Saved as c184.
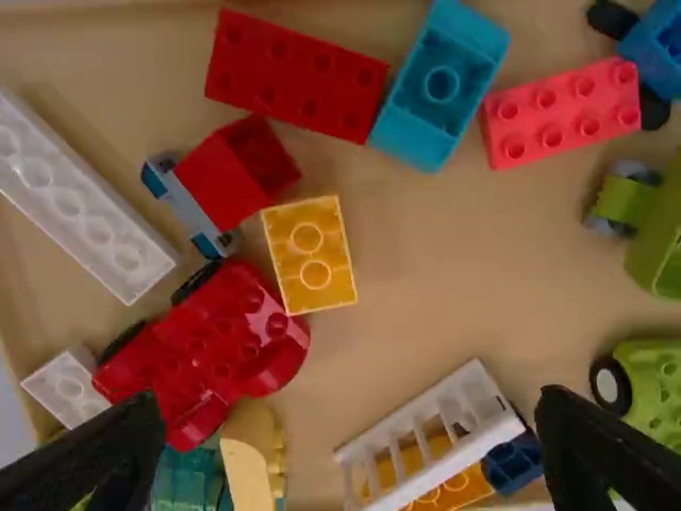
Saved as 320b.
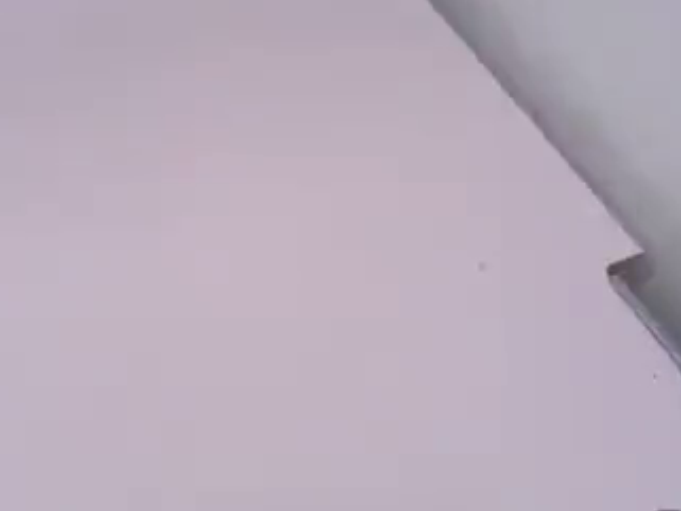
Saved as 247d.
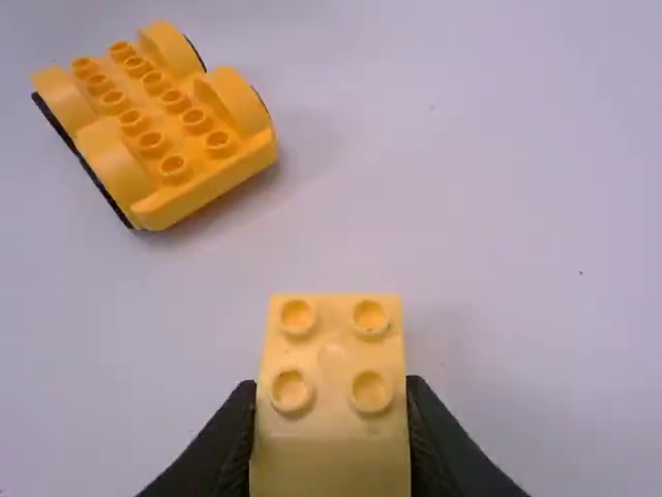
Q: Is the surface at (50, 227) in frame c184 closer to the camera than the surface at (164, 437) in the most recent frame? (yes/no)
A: no
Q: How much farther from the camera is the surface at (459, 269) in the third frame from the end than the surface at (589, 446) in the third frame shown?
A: 4.4 inches
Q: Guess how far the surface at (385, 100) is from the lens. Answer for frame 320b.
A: about 17.3 inches
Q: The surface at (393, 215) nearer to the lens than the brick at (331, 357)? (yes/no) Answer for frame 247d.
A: no
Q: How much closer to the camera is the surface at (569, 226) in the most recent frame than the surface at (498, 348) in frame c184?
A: 3.5 inches
